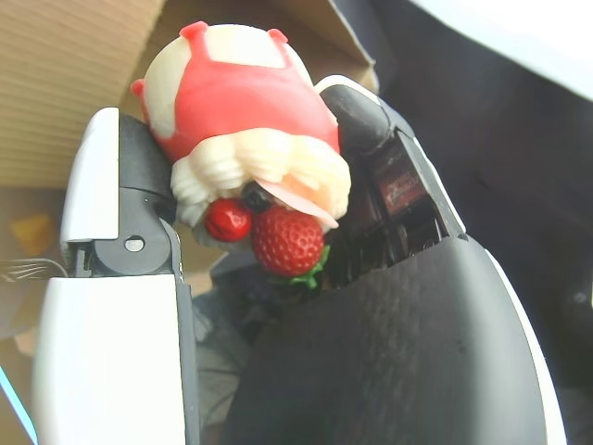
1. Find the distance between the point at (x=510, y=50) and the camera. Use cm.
34.0 centimetres
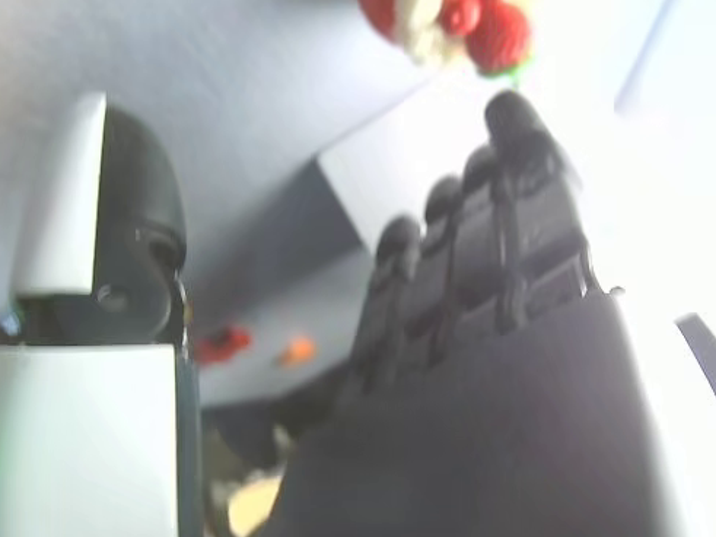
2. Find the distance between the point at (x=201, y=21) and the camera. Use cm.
17.3 centimetres
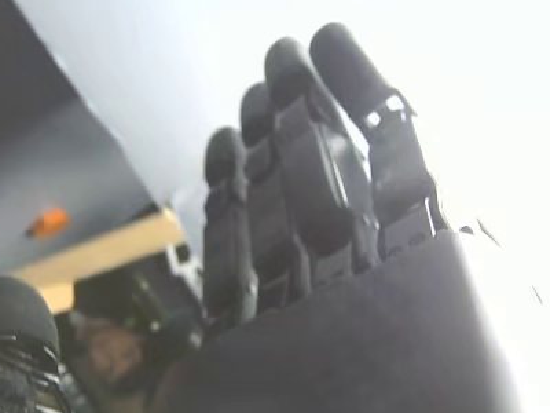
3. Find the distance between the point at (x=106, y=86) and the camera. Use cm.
22.2 centimetres
